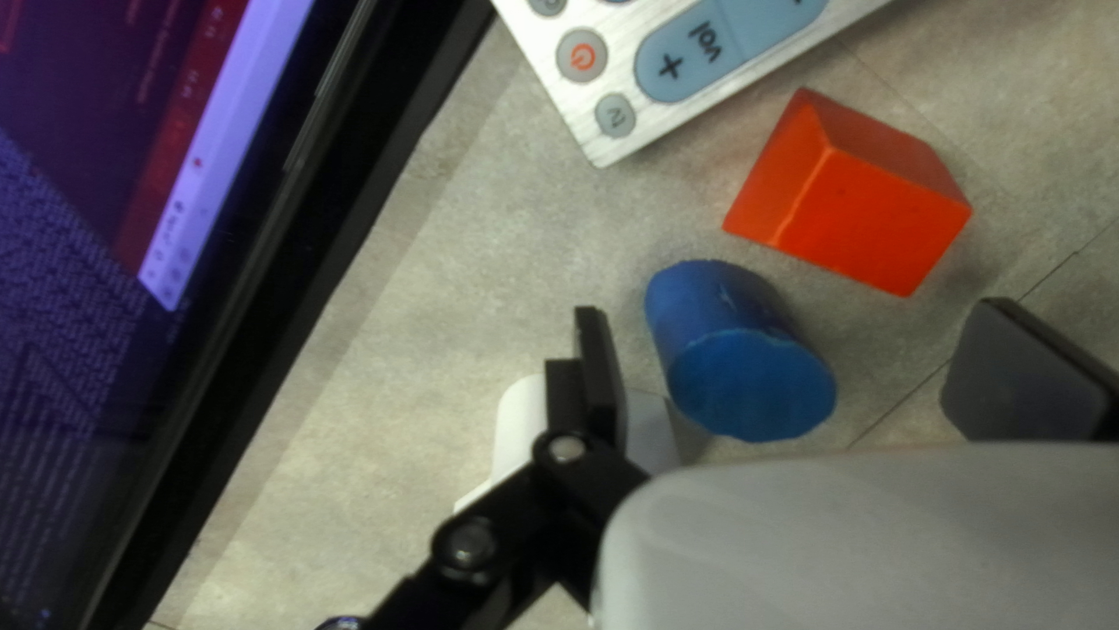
The red block measures 4.8 centimetres across.
Looking at the lit screen and the remote, the camera sits closer to the remote.
